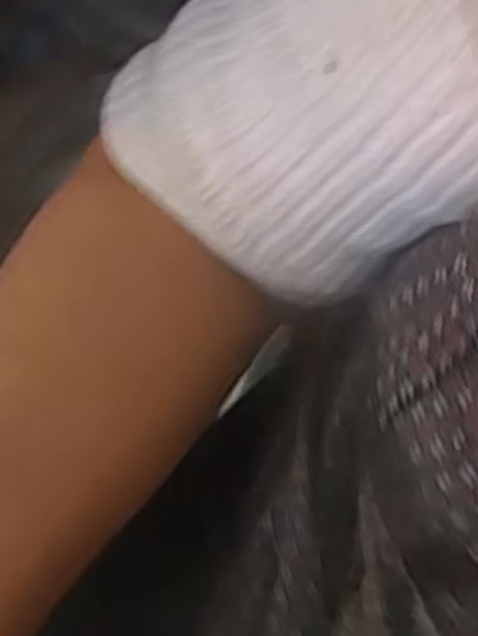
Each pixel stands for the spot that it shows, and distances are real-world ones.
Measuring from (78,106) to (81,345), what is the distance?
434mm

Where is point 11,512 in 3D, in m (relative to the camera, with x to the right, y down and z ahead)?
(-0.059, 0.050, 0.261)

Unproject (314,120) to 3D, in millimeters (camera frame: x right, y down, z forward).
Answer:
(20, -51, 253)

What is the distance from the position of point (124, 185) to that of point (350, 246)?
0.076 m

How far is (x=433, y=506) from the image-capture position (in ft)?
0.895

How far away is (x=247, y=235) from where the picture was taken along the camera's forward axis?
291 mm

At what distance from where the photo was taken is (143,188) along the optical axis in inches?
12.16

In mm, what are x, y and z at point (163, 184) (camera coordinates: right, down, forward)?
(-24, -42, 304)

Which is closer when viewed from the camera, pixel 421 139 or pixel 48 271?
pixel 421 139

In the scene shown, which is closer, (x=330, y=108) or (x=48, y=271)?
(x=330, y=108)

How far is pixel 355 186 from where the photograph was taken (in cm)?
26.2

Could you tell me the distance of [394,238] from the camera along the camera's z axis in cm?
28.3

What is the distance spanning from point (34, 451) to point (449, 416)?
113 mm

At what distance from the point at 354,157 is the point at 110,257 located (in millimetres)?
86

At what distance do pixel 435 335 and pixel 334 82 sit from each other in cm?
7.2

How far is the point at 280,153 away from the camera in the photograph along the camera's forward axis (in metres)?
0.266

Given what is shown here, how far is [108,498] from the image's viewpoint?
0.971 feet

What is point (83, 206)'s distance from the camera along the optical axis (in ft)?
1.017

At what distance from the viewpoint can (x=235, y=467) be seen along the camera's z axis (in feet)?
1.482

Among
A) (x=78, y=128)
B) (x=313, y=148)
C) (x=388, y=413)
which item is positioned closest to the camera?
(x=313, y=148)

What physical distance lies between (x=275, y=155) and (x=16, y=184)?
1.470 ft

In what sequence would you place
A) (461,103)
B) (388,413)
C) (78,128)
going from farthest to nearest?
1. (78,128)
2. (388,413)
3. (461,103)

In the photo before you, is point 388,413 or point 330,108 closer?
point 330,108
